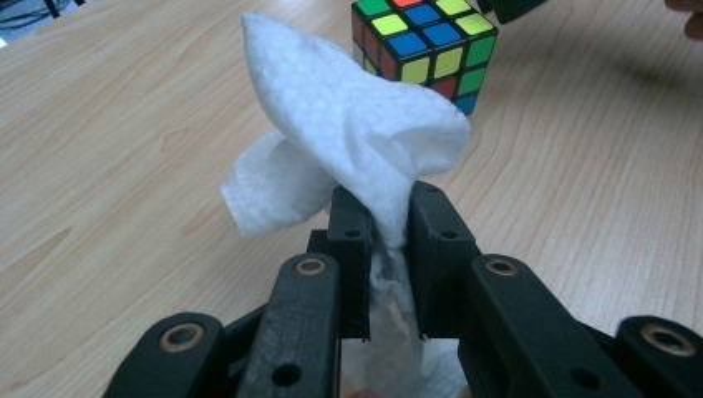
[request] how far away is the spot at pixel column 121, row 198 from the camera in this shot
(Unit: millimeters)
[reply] Approx. 201 millimeters
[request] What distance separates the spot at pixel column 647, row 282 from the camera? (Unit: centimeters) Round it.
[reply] Approx. 16 centimeters
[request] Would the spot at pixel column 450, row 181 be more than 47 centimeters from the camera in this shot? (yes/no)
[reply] No
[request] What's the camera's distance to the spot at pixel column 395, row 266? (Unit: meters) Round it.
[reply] Approx. 0.09 meters
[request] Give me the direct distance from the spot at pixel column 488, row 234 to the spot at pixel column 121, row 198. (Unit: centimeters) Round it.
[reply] Approx. 20 centimeters
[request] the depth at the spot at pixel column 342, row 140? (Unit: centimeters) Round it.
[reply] Approx. 9 centimeters
